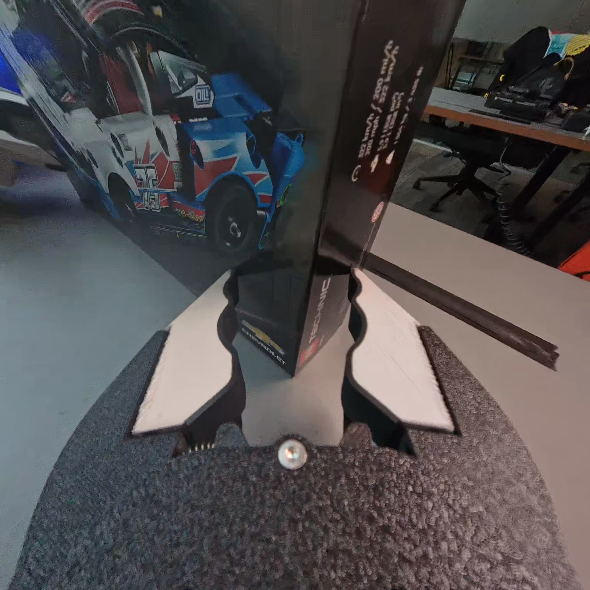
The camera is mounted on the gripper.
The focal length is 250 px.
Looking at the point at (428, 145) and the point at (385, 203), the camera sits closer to the point at (385, 203).
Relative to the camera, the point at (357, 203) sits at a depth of 4.4in.
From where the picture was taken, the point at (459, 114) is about 44.4in away.
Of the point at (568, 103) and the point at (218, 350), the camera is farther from the point at (568, 103).
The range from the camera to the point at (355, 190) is 4.1in.
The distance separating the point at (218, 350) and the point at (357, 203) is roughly 3.3in.
